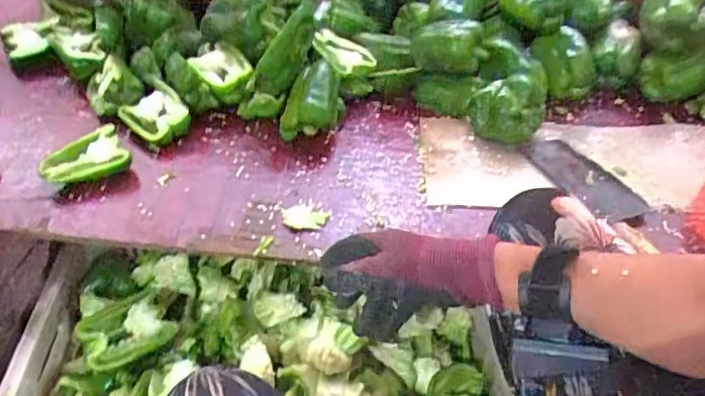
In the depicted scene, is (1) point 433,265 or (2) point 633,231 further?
(2) point 633,231

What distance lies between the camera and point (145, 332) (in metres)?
0.630

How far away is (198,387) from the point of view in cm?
38.4

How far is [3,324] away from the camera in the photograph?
2.143 ft

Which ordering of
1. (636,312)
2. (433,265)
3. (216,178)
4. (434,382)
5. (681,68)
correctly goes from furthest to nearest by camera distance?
(681,68) → (216,178) → (434,382) → (433,265) → (636,312)

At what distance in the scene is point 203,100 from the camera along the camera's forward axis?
782mm

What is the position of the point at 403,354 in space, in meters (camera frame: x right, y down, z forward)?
(0.055, 0.167, 0.609)

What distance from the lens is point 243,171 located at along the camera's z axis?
696mm

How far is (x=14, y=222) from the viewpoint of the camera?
62.6 centimetres

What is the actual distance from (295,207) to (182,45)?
342 mm

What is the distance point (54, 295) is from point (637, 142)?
2.520ft

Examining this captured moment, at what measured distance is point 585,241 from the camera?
446mm

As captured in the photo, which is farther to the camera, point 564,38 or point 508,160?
point 564,38

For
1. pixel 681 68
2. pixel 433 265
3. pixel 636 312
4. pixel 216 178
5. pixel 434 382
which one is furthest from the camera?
pixel 681 68

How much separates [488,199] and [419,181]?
124mm

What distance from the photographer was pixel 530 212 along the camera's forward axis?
1.520ft

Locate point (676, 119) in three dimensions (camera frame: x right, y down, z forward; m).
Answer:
(0.450, -0.109, 0.792)

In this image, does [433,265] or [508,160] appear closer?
[433,265]

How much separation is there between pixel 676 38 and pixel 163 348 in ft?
2.611

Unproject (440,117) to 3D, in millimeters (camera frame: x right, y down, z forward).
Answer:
(118, -107, 760)

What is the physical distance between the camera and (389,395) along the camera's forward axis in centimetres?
57.5

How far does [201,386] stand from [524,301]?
231mm

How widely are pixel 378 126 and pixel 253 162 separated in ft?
0.584
